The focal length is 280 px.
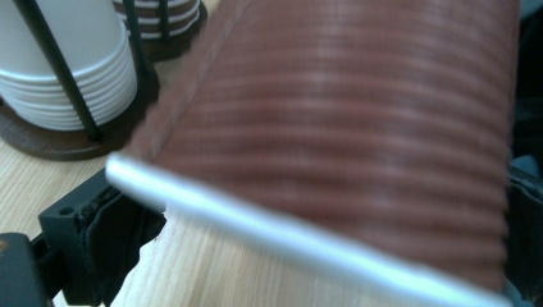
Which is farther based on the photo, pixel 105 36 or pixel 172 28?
pixel 172 28

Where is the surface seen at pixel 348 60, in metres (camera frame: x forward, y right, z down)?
(0.060, 0.017, -0.020)

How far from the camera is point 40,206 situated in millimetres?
161

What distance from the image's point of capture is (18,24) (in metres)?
0.12

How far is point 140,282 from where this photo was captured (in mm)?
154

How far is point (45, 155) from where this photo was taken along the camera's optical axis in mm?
170

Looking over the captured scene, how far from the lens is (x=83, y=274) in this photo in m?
0.06

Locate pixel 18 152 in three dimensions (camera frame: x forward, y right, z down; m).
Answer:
(0.173, -0.159, 0.000)

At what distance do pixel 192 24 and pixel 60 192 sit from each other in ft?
0.55

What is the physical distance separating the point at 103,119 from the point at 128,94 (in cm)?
2.4

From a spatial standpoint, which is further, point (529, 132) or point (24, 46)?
point (529, 132)

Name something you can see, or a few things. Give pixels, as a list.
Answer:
- ribbed wall (357, 128)

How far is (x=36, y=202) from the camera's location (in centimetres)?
16.2

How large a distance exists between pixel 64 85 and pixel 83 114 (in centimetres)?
2.4

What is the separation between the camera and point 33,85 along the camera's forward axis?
0.14 metres

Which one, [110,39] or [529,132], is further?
[529,132]

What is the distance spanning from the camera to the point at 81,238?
2.39 inches

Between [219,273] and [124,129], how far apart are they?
11.2cm
